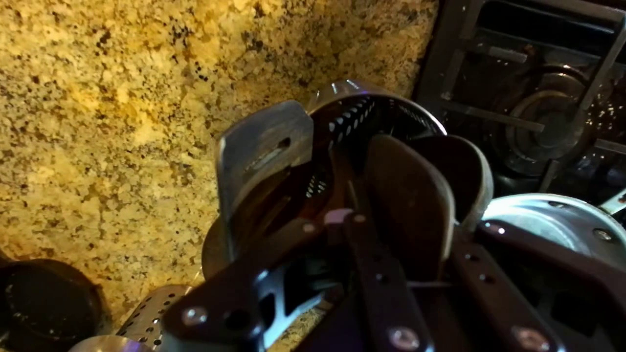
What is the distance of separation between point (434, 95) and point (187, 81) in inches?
10.78

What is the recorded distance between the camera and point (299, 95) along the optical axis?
0.406m

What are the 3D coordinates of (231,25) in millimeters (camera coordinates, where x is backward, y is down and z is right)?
(-384, -162, -90)

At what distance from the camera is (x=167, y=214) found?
1.488ft

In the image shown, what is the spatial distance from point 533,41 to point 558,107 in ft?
0.261

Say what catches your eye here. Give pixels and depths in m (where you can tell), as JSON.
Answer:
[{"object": "grey slotted turner", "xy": [274, 142]}, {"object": "spatula", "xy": [411, 205], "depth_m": 0.123}]

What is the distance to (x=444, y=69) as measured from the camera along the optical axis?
14.86 inches

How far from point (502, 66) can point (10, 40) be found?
1.768 feet

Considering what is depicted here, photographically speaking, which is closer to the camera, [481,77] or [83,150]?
[481,77]

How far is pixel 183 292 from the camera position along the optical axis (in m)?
0.458

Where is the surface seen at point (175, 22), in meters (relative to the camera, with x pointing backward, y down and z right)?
(-0.384, -0.166, -0.149)

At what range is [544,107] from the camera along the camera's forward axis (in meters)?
0.406

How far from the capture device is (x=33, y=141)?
1.402ft

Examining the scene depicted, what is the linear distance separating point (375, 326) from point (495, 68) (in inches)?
15.66

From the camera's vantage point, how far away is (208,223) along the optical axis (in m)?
0.457

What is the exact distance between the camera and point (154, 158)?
43.1 centimetres

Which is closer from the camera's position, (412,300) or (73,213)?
(412,300)

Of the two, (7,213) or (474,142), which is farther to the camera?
(7,213)
